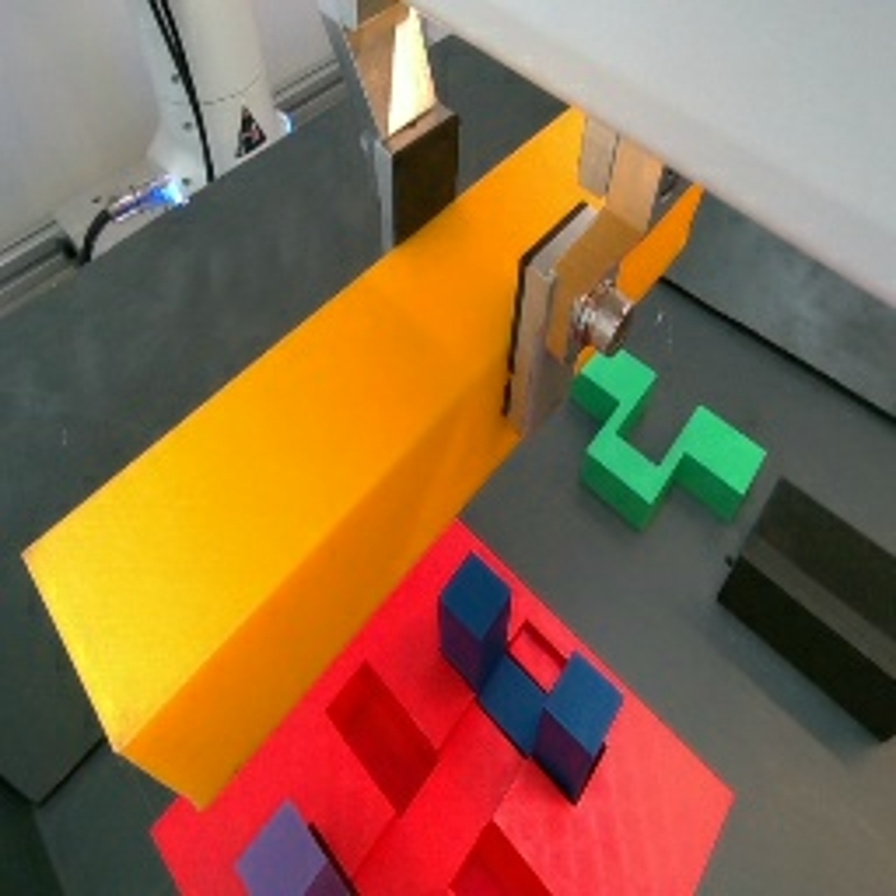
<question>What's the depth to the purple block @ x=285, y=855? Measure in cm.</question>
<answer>24.3</answer>
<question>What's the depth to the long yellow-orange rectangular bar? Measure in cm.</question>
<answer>10.7</answer>
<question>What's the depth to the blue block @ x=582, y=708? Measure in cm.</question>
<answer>27.1</answer>
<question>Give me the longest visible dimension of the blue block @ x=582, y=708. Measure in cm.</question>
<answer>5.8</answer>
